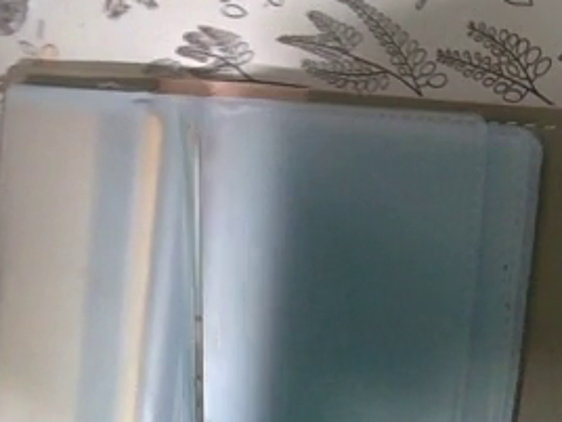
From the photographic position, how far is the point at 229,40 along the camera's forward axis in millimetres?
167

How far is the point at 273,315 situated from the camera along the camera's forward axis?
0.491 ft

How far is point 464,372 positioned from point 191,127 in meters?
0.069

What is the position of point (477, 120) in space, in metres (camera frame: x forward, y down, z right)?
(0.126, -0.014, 0.029)

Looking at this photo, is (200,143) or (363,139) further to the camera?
(200,143)

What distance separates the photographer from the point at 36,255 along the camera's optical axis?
19.0cm

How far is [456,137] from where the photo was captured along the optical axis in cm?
12.8

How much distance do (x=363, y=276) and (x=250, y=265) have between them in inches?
0.94

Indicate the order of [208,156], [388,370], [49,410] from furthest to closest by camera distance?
[49,410] → [208,156] → [388,370]

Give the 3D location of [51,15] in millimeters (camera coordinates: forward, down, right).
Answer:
(202, -50, -59)

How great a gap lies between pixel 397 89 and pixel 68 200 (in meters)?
0.082

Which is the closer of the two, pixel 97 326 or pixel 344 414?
pixel 344 414

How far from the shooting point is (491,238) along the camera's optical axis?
0.125 m

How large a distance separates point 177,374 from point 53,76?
8.4cm

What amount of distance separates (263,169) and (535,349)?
0.184 ft

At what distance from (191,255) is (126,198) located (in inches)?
0.87

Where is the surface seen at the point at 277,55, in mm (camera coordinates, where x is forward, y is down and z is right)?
(160, -30, -1)

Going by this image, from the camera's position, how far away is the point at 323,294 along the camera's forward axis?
0.469 ft

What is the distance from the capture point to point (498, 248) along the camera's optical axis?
0.410 feet

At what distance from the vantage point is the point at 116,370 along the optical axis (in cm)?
17.4

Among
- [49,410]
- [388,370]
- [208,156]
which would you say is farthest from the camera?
[49,410]

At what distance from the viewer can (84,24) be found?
19.4cm
